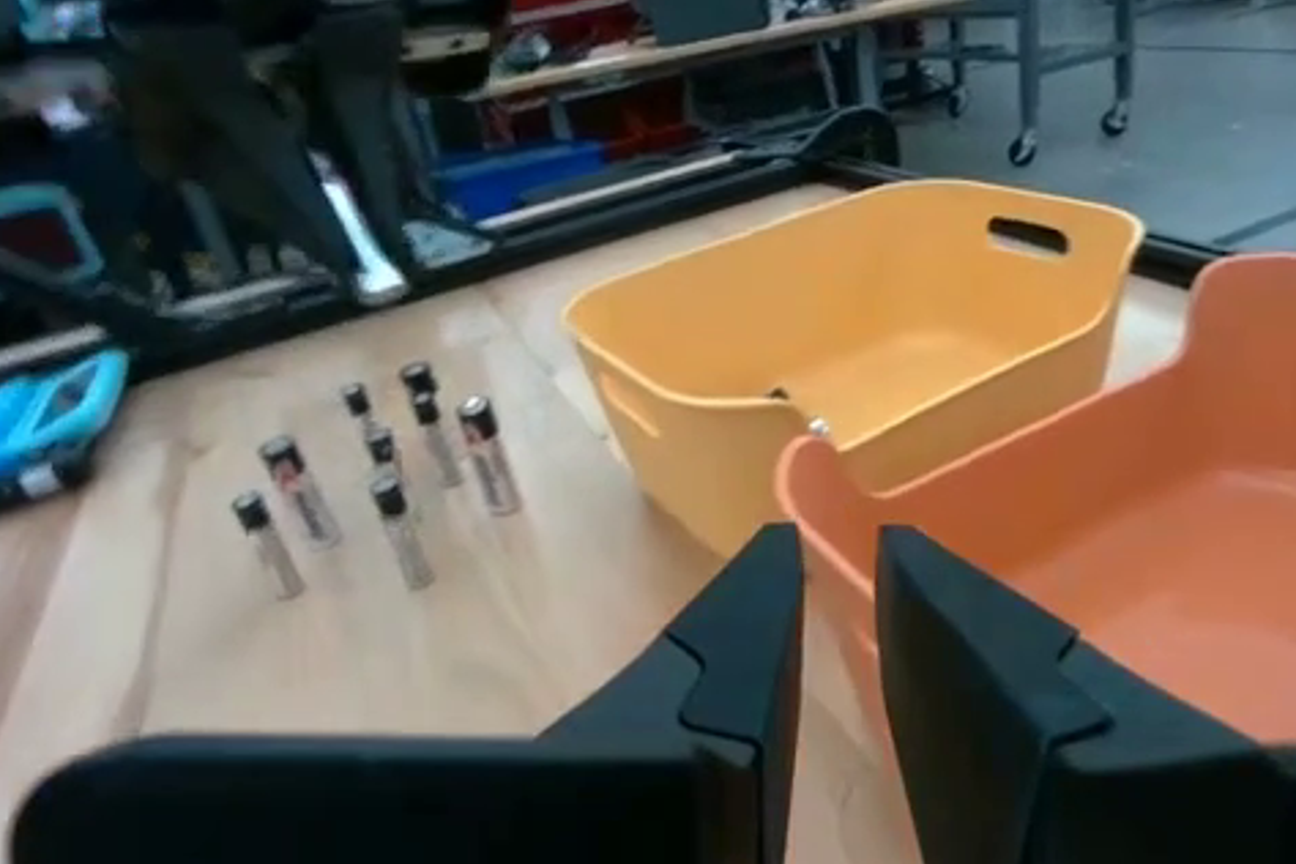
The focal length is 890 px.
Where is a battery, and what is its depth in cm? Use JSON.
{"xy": [280, 457], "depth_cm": 34.6}
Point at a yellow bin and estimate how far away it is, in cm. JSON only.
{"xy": [889, 324], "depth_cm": 43.7}
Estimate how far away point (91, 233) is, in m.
2.21
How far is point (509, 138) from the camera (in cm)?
322.0
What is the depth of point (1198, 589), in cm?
26.5
